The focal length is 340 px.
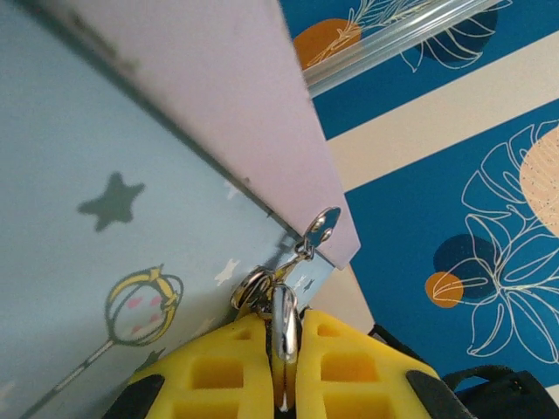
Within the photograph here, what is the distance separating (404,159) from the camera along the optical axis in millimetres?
670

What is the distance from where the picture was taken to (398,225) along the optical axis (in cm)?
65.0

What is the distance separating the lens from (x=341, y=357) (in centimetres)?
7.1

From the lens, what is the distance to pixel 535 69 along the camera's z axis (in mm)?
637

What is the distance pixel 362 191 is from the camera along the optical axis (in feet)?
2.231

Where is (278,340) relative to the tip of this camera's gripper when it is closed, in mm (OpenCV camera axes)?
(-2, -10, -30)

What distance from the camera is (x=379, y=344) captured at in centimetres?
7.4

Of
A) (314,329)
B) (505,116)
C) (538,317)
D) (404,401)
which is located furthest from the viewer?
(505,116)

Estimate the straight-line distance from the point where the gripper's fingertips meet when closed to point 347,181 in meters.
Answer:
0.620

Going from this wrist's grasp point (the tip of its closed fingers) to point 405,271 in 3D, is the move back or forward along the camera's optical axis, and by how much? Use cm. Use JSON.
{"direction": "forward", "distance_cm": 53.8}

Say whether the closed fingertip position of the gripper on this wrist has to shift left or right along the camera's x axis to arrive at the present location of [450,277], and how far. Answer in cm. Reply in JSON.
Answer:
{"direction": "right", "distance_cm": 30.2}

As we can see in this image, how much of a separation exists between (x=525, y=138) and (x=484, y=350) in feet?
1.263

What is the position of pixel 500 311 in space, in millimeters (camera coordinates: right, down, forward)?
(376, 174, 578)

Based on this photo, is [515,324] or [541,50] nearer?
[515,324]

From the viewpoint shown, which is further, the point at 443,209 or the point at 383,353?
the point at 443,209

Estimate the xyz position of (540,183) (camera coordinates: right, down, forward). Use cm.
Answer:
(45.9, -4.5, 60.0)

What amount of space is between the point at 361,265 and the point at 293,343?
61.5 centimetres

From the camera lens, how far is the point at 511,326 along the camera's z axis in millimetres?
570

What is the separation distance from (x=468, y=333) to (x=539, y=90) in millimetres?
464

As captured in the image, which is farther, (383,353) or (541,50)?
(541,50)

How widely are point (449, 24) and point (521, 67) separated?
16.1cm

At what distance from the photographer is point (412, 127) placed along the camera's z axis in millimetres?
677

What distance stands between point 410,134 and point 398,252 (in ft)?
0.766

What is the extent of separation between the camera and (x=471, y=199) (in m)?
0.625

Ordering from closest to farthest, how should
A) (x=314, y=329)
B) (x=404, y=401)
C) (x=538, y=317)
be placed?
(x=404, y=401) < (x=314, y=329) < (x=538, y=317)

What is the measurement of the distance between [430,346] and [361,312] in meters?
0.129

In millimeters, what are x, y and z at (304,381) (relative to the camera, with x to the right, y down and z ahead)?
(4, 31, 61)
